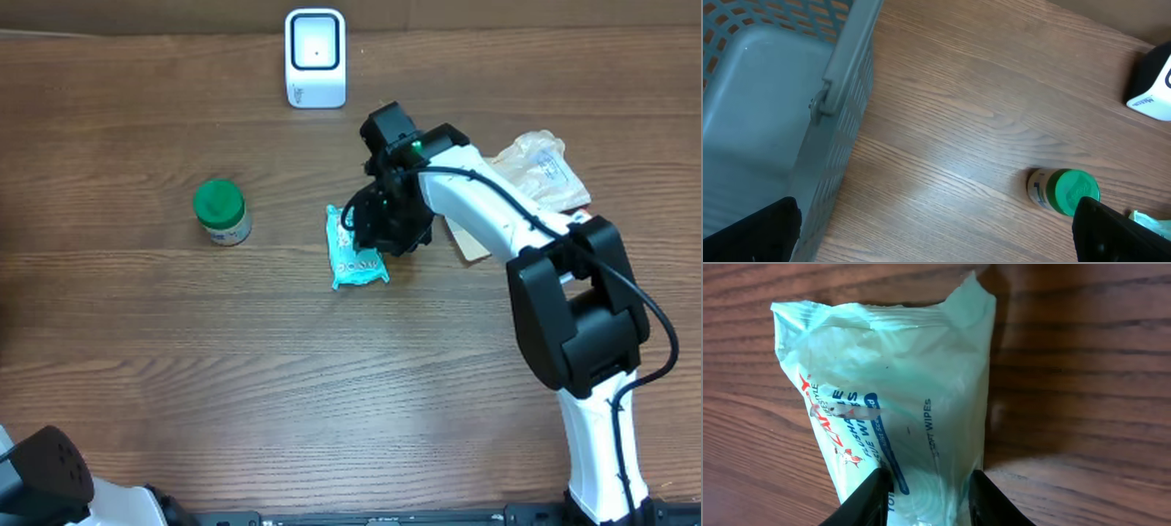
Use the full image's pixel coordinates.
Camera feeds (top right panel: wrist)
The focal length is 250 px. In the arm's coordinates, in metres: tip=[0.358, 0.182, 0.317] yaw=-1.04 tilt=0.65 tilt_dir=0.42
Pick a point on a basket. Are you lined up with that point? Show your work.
Basket: at (849, 76)
Where the gripper would land, going straight down: (906, 180)
Error right in the image: about -0.040 m
Error up in the image: about 0.071 m
Image right, in the arm's axes = (cos(yaw), sin(yaw)) = (cos(-1.04), sin(-1.04)) = (0.506, -0.862)
Image up, in the arm's axes = (-sin(yaw), cos(yaw)) = (0.862, 0.506)
Move = error right * image right + error up * image up = -0.040 * (0.506, -0.862) + 0.071 * (0.862, 0.506) = (0.041, 0.070) m
Goal = tip + move = (0.358, 0.182) + (0.041, 0.070) = (0.399, 0.252) m
Distance to move = sqrt(0.041^2 + 0.070^2) = 0.081 m
Lined up (within 0.02 m)? 0.081 >= 0.02, so no
